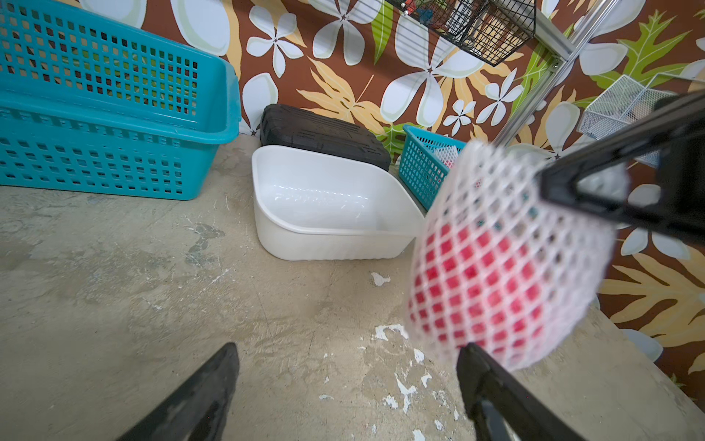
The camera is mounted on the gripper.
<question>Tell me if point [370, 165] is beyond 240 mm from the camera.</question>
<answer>Yes.</answer>
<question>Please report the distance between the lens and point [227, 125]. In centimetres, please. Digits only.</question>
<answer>26.1</answer>
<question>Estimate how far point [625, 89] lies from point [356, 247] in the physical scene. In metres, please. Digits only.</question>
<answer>0.662</answer>
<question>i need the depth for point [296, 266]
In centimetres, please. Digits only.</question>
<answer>30.1</answer>
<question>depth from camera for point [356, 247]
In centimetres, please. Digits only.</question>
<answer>31.6</answer>
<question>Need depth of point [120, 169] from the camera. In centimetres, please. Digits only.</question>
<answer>24.6</answer>
